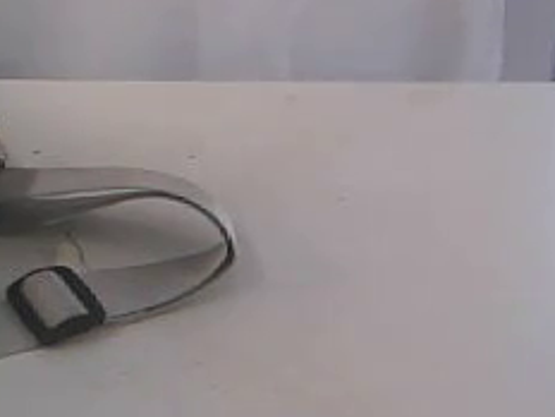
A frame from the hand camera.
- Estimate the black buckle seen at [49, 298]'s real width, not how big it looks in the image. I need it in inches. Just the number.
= 1.3
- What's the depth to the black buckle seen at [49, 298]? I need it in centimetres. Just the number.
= 50.5
